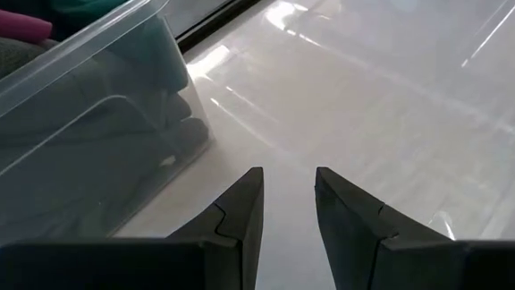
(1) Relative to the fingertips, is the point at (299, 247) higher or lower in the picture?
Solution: lower
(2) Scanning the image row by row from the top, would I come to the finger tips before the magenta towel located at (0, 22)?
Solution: no
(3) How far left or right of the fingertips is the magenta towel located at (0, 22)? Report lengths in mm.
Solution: left by 155 millimetres
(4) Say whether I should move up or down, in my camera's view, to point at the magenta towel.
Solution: up
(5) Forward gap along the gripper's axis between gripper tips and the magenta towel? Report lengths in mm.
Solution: 69 millimetres
